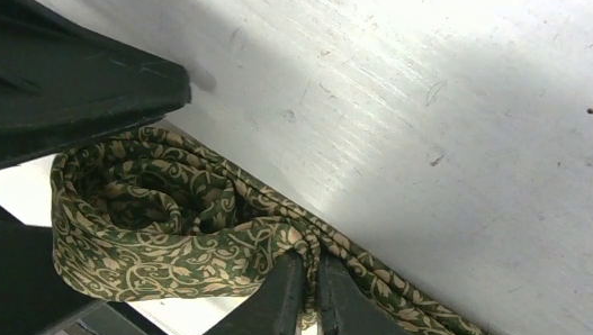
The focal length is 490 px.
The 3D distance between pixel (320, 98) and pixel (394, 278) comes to 0.056 m.
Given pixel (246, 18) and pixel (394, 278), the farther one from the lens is pixel (394, 278).
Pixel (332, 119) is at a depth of 0.117 m.
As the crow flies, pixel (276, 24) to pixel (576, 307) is 0.095 m.
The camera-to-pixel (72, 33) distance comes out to 0.119 m.
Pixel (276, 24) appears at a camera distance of 0.110 m.
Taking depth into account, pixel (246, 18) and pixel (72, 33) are 0.042 m apart.
